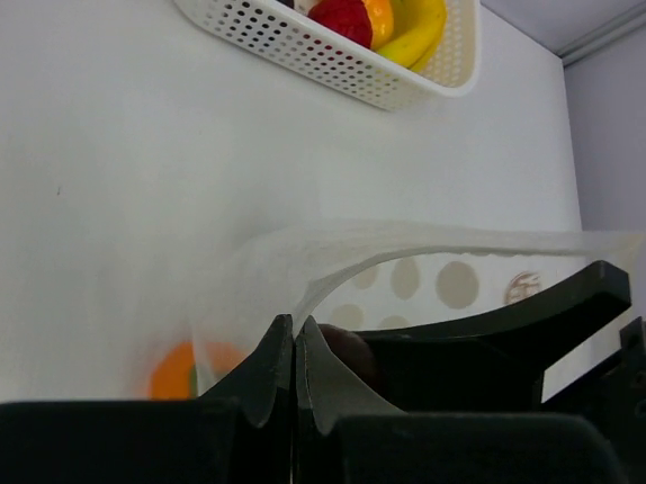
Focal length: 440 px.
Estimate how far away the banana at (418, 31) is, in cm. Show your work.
Physical size ≈ 4.8 cm
Edges: (396, 25), (439, 38)
Size in the image = √((439 − 396)² + (38 − 25)²) = 45 px
Depth = focal length × physical size ÷ size in the image = 440 × 4.8 ÷ 45 = 46.9 cm
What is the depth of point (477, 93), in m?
0.617
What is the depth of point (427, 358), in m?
0.178
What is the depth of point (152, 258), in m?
0.342
